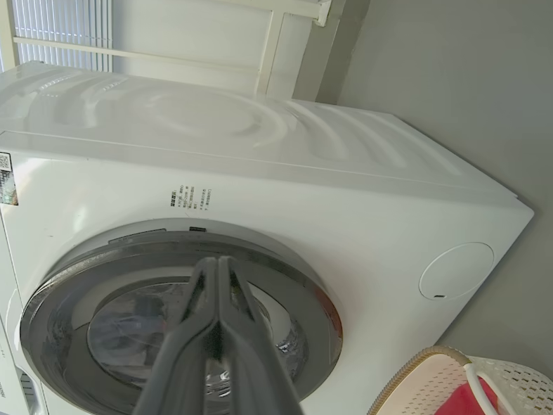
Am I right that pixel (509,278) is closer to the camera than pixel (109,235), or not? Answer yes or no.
No.

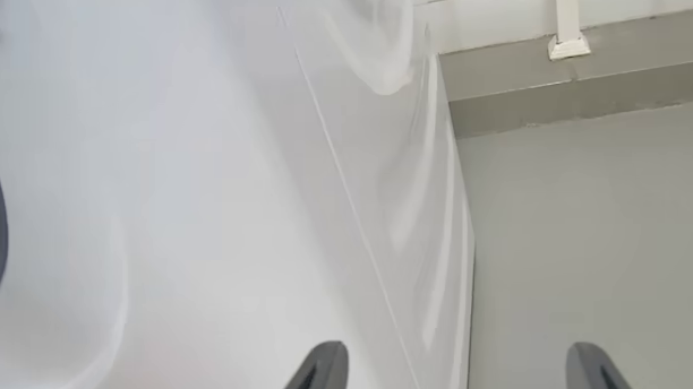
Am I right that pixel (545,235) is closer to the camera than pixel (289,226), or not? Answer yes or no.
No.

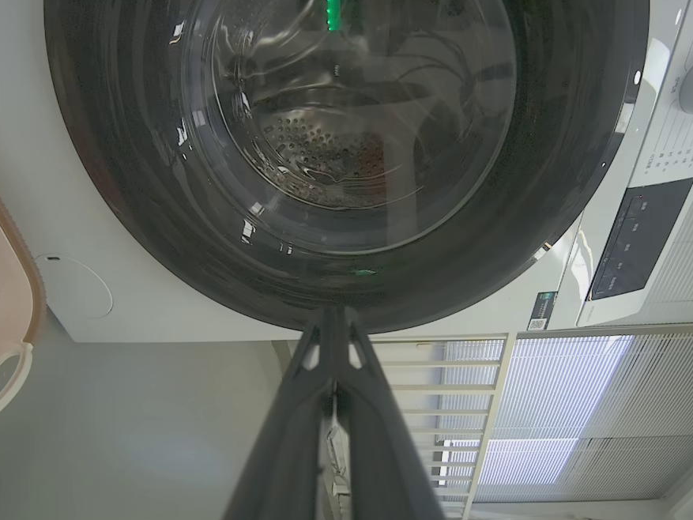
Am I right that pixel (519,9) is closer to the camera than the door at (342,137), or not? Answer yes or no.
Yes.

